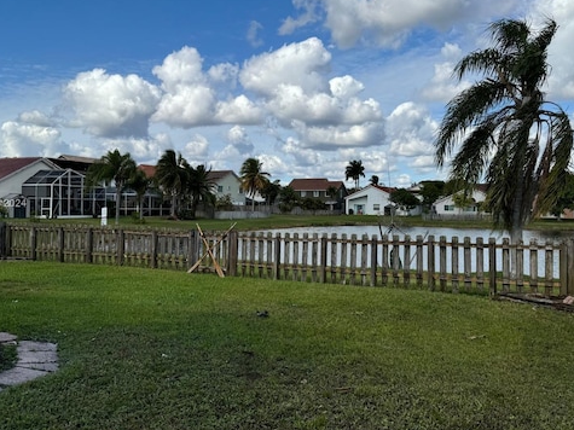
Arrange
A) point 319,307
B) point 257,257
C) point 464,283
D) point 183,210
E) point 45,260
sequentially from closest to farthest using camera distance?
point 319,307
point 464,283
point 257,257
point 45,260
point 183,210

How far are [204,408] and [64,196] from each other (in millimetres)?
43600

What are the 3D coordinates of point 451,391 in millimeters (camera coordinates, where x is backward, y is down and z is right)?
(-4142, 1307, 1209)

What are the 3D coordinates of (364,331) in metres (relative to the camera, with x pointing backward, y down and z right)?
(-6.09, 1.28, 0.84)

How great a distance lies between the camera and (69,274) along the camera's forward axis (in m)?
10.5

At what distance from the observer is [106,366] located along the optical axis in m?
4.47

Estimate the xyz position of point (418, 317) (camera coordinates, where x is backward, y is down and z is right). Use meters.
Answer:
(-7.03, 1.29, 1.65)

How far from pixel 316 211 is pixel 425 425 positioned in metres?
73.3

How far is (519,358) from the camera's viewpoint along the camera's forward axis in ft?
17.2

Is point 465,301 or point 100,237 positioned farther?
point 100,237

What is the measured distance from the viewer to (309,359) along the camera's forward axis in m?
4.89

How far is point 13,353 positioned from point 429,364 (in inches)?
144

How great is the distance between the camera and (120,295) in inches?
320

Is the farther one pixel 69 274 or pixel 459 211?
pixel 459 211

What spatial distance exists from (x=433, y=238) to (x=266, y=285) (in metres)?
2.95

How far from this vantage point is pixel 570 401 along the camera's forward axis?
13.3ft

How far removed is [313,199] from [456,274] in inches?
2697

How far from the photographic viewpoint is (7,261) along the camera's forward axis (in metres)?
12.9

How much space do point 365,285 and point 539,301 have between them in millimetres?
2852

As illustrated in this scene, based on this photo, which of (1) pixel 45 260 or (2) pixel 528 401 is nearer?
(2) pixel 528 401

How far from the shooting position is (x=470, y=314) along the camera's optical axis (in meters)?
7.33

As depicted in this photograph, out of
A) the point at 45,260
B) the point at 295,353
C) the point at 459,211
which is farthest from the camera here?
the point at 459,211

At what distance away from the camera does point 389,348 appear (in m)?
5.38
